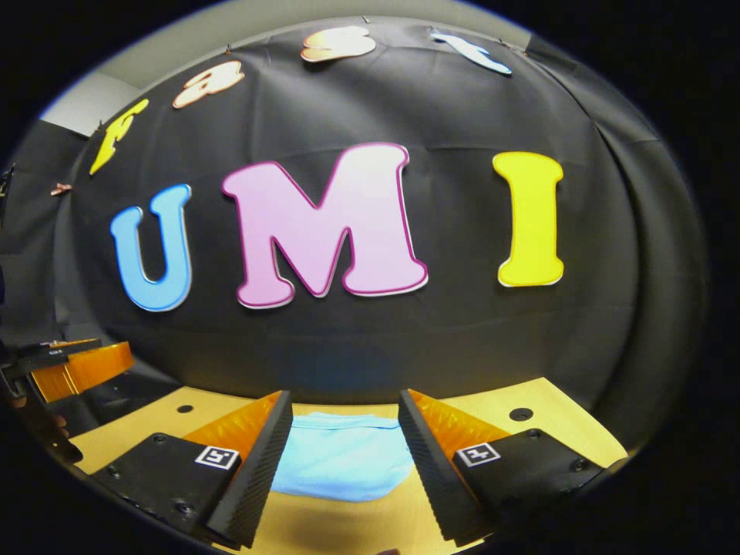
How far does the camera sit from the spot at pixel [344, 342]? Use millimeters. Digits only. 442
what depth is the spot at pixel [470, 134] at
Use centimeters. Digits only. 38.6
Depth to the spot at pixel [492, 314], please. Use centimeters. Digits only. 43.1
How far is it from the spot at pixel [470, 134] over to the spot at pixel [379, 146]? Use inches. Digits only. 7.6
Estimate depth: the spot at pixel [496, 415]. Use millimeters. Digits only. 378
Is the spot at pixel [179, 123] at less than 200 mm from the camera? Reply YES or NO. NO
